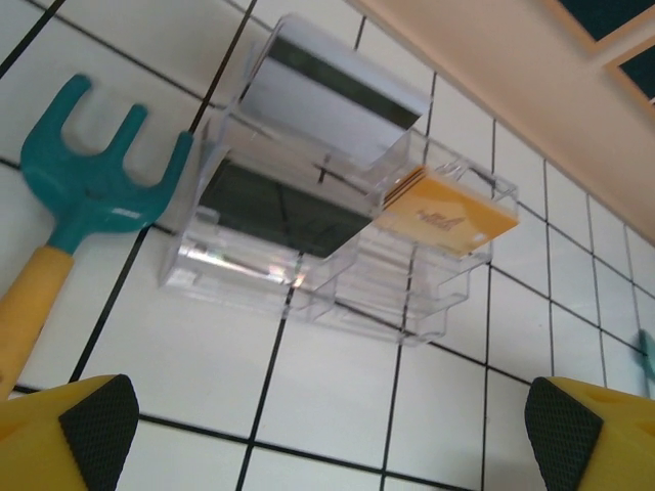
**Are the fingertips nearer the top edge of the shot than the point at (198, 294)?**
Nope.

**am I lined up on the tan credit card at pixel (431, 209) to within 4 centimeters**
Nope

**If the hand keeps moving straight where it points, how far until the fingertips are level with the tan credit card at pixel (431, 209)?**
It's 16.7 centimeters.

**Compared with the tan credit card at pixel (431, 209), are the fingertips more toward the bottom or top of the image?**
The fingertips are nearer the bottom of the image than the tan credit card at pixel (431, 209).

